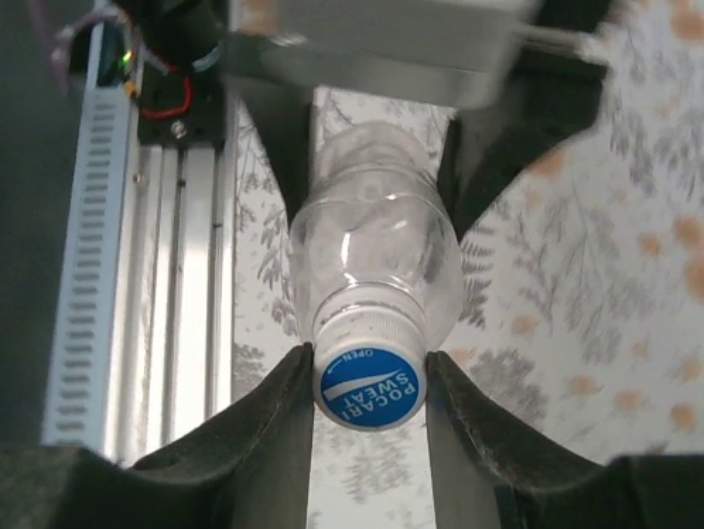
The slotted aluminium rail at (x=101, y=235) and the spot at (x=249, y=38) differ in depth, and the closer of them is the spot at (x=249, y=38).
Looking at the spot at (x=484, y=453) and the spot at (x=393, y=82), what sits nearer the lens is the spot at (x=484, y=453).
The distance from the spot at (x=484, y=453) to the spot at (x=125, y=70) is 51.3 cm.
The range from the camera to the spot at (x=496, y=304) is 42.6 cm.
